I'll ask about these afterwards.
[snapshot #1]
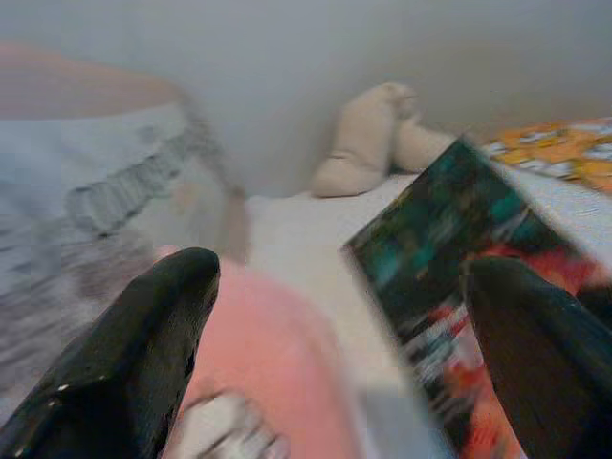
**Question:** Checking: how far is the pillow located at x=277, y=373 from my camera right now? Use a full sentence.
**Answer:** The pillow located at x=277, y=373 has a depth from the camera of 311 mm.

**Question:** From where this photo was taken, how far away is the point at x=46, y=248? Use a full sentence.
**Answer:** The point at x=46, y=248 sits 332 mm from the camera.

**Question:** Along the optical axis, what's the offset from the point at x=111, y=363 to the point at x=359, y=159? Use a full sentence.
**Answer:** Taking the point at x=111, y=363 as the reference, the point at x=359, y=159 is farther away by 1120 mm.

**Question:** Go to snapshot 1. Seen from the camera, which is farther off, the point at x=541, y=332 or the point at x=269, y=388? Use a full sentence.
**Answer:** From the camera's viewpoint, the farther of the point at x=541, y=332 and the point at x=269, y=388 is the point at x=269, y=388.

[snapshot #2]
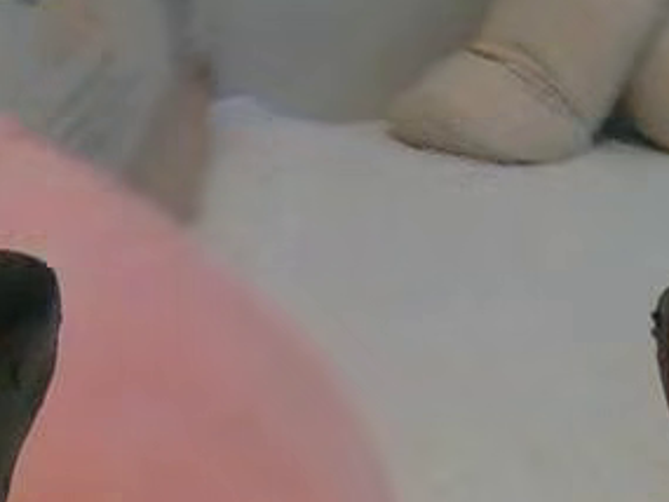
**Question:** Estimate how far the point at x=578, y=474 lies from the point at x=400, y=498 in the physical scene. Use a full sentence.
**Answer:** distance from the point at x=400, y=498 to the point at x=578, y=474 is roughly 106 mm

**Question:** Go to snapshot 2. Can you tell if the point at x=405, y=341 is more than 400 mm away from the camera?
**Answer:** Yep.

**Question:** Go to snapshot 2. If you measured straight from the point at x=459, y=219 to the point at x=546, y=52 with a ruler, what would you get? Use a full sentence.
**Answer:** The straight-line distance between the point at x=459, y=219 and the point at x=546, y=52 is 312 mm.

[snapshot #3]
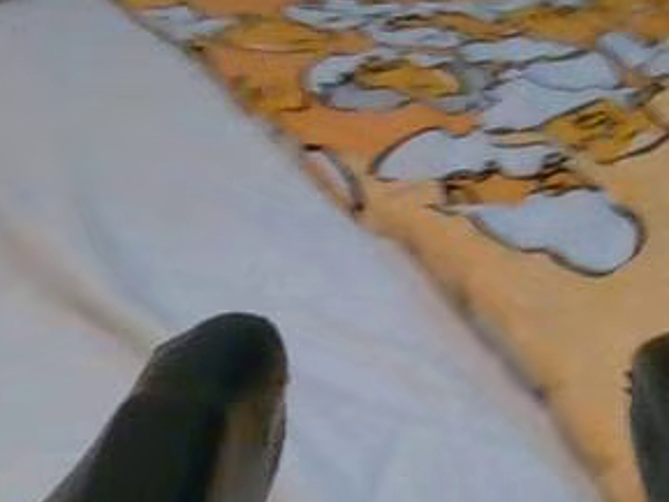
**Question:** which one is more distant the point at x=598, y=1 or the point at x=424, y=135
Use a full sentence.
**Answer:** Comparing the point at x=598, y=1 with the point at x=424, y=135, the object at greater depth is the point at x=598, y=1.

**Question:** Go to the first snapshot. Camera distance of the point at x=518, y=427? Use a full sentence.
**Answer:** Seen from the camera, the point at x=518, y=427 lies at a depth of 78 mm.

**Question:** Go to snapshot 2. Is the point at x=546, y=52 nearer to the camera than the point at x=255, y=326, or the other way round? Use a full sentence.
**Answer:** Between the point at x=255, y=326 and the point at x=546, y=52, the lens is nearest to the point at x=255, y=326.

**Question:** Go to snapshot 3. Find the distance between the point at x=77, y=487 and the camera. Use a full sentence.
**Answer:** Looking through the camera, the point at x=77, y=487 is about 71 mm away.

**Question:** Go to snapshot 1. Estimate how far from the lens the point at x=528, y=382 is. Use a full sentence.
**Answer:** The point at x=528, y=382 is at a depth of 74 mm.

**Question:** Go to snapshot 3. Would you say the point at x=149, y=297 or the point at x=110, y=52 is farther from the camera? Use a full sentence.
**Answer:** Given the point at x=149, y=297 and the point at x=110, y=52, the farther one from the lens is the point at x=110, y=52.

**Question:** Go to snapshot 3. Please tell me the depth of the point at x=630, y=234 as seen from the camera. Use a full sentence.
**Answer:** The point at x=630, y=234 lies at roughly 554 mm from the camera.

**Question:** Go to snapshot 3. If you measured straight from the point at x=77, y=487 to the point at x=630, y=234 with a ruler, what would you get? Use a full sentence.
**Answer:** Measured point to point, the point at x=77, y=487 and the point at x=630, y=234 are 522 mm apart.

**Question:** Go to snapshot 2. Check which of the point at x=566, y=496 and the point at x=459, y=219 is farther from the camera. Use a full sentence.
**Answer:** Depth comparison of the point at x=566, y=496 and the point at x=459, y=219: the farther is the point at x=459, y=219.

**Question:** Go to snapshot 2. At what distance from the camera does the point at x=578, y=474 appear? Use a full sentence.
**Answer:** The camera's distance to the point at x=578, y=474 comes out to 536 mm.

